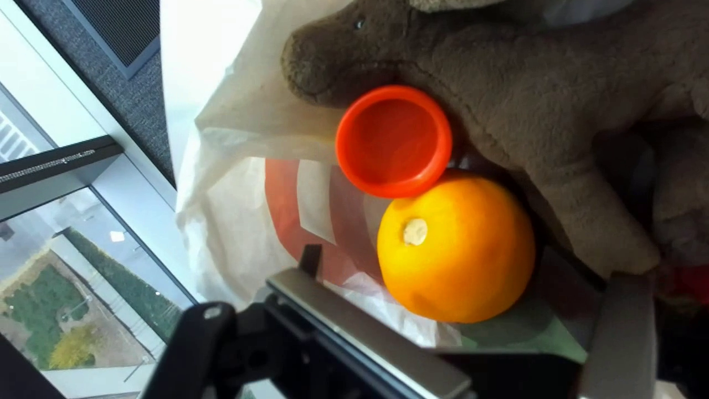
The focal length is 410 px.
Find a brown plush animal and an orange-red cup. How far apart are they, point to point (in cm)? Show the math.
Brown plush animal: pixel (538, 89), depth ≈ 15.2 cm
Orange-red cup: pixel (395, 140), depth ≈ 17.9 cm
Difference in the image plane ≈ 5.3 cm
Depth difference = 17.9 - 15.2 = 2.7 cm
Total distance = √(difference in the image plane² + depth difference²) = √(5.3² + 2.7²) = 5.9 cm
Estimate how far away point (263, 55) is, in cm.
17.6
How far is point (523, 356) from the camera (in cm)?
9.2
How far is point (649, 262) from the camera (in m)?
0.160
